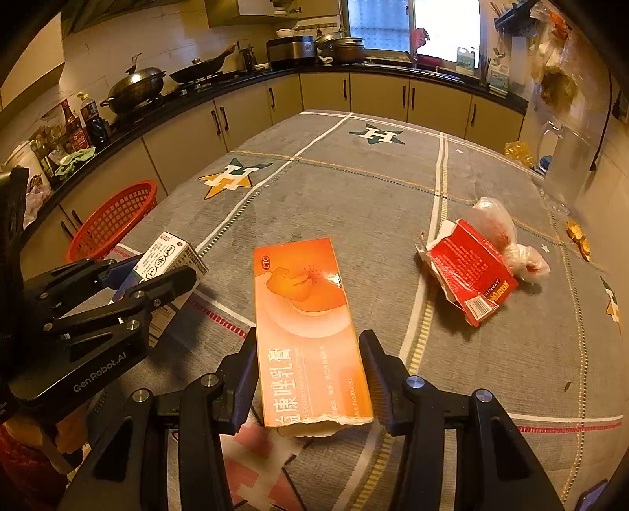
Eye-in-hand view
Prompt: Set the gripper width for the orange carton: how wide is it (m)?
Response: 0.045

